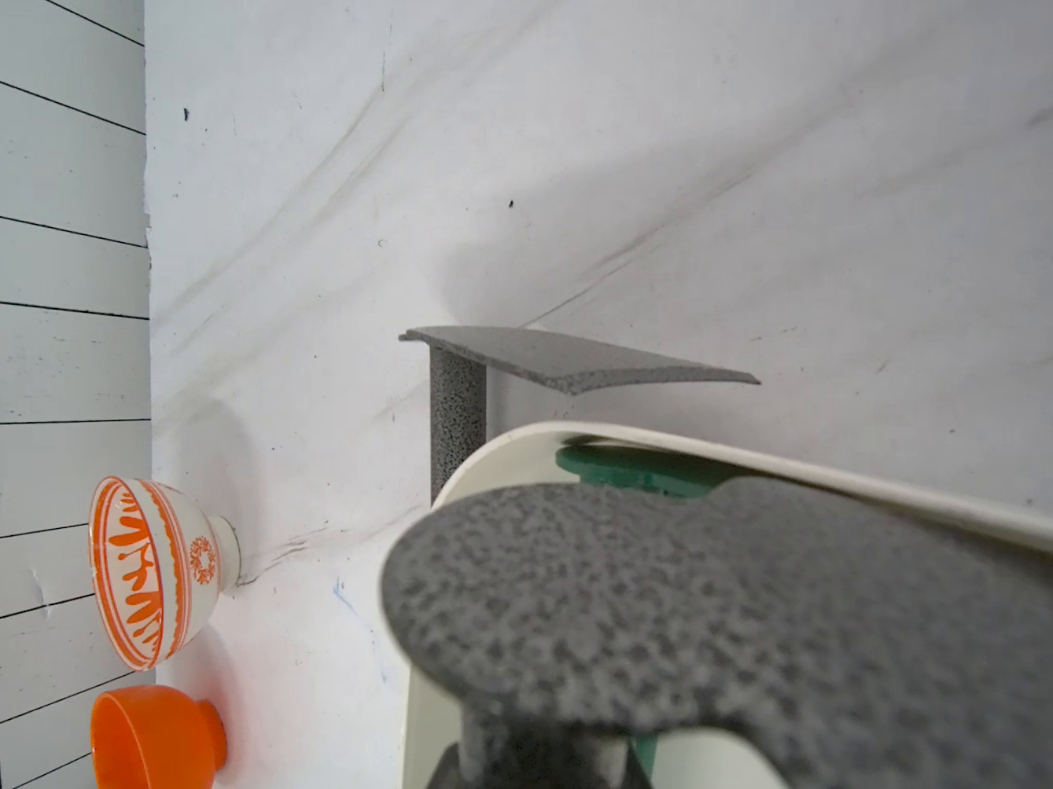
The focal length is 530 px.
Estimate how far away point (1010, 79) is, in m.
0.129
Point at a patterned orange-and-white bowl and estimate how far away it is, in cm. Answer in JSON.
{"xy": [165, 557], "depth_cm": 30.0}
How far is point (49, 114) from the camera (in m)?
0.370
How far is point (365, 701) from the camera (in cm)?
29.9
